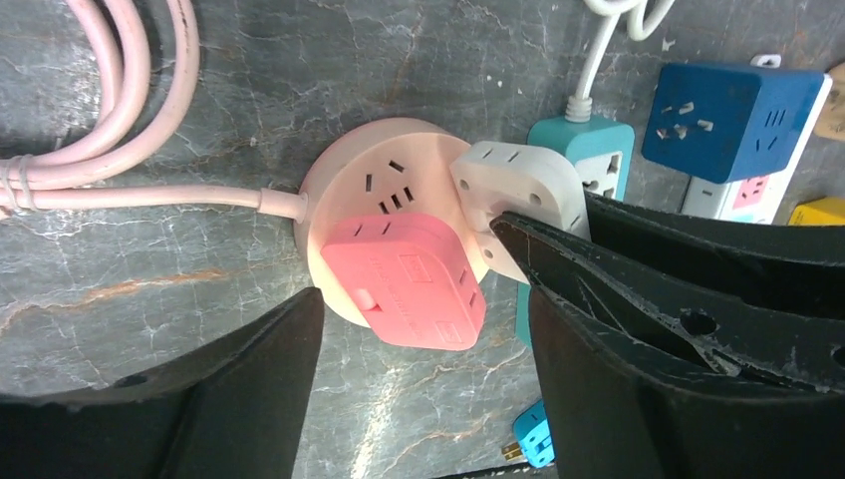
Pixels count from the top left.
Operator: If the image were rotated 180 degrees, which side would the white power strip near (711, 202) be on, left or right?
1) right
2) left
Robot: 2
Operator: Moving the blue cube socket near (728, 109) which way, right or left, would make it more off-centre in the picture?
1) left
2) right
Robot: 2
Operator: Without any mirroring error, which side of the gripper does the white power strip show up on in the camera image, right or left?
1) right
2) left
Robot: 1
